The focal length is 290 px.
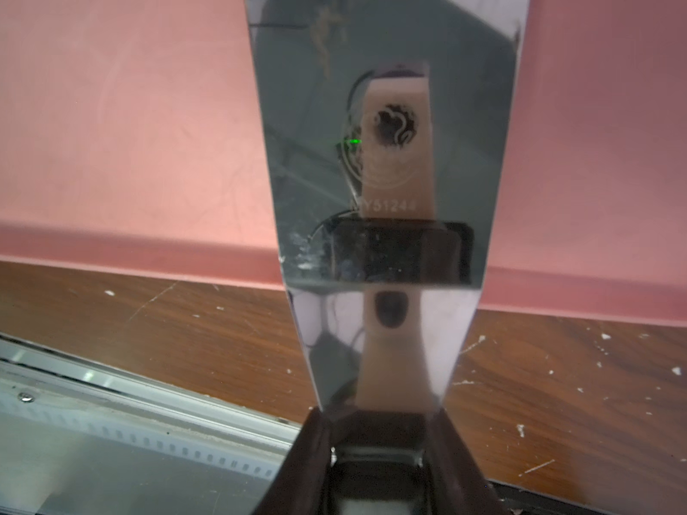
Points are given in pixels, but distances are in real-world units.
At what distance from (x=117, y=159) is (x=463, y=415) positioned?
0.711ft

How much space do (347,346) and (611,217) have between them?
109 millimetres

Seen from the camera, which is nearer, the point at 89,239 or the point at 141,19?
the point at 141,19

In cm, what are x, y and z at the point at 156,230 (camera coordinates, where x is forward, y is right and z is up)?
(12.1, -7.5, 1.0)

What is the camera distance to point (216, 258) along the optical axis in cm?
12.5

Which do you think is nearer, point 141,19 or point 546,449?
point 141,19

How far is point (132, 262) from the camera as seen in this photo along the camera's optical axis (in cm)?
12.5

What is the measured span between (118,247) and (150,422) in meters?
0.163

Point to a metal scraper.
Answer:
(384, 134)

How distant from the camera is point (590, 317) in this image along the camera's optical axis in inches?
5.07

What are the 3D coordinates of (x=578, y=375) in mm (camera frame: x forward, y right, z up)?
(154, 131, -62)

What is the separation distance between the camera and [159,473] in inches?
10.82

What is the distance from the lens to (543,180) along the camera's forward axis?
9.9cm

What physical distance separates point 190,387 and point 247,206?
0.462ft

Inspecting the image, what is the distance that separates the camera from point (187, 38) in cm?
8.3

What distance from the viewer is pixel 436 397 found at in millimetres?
81

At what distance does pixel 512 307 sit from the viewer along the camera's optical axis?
12.5 cm

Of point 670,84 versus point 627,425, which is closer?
point 670,84
